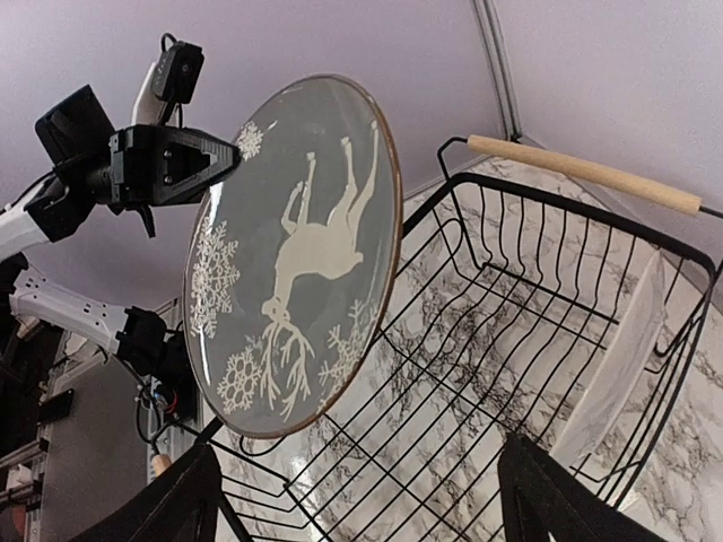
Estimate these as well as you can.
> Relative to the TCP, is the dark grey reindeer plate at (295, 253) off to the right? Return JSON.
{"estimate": false}
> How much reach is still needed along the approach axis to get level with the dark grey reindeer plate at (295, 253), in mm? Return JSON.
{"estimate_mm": 119}
